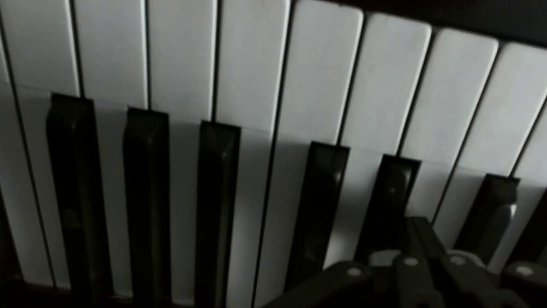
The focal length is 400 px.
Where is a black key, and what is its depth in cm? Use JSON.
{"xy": [390, 192], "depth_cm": 15.5}
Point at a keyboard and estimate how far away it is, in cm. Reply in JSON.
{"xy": [324, 72], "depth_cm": 13.9}
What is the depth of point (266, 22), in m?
0.133
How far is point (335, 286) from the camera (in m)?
0.112
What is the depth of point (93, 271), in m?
0.174
